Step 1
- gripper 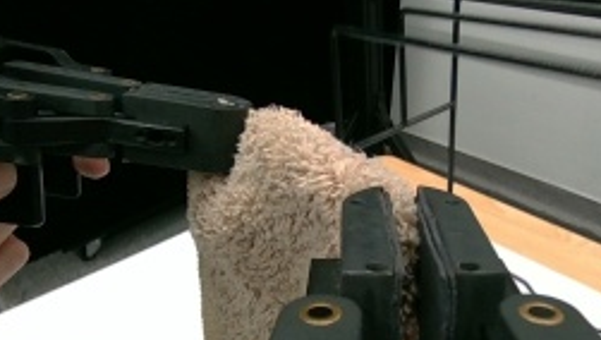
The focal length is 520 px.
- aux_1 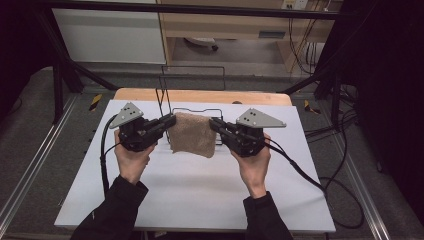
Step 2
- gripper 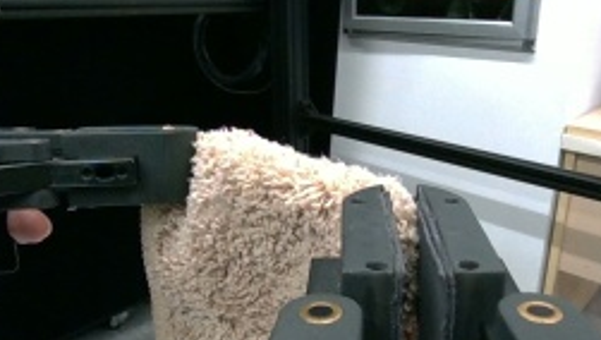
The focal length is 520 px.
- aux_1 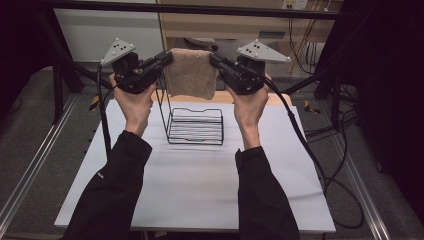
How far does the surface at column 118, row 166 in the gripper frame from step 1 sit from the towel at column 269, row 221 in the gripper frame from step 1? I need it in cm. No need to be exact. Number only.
153

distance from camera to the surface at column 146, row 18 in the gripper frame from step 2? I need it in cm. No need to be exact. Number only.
137

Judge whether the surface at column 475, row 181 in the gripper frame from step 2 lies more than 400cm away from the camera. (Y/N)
N

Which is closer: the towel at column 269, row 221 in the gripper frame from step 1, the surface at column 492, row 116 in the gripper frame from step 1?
towel at column 269, row 221 in the gripper frame from step 1

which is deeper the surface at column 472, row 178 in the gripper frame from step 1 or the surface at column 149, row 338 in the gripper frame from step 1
surface at column 472, row 178 in the gripper frame from step 1

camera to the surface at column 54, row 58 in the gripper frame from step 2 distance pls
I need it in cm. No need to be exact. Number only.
125

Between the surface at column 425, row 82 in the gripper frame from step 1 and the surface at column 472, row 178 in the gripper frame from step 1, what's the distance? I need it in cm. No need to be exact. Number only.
38

